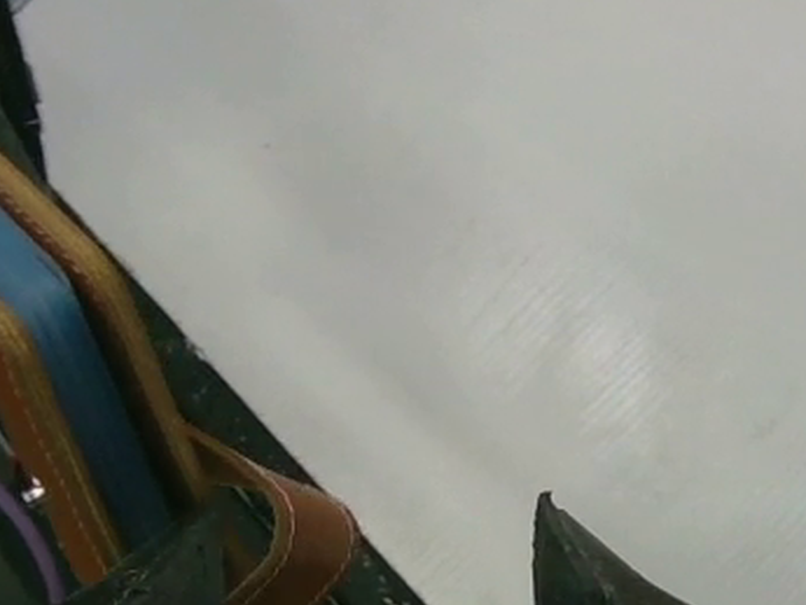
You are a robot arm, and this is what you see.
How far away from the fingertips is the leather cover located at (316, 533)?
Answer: 1.1 cm
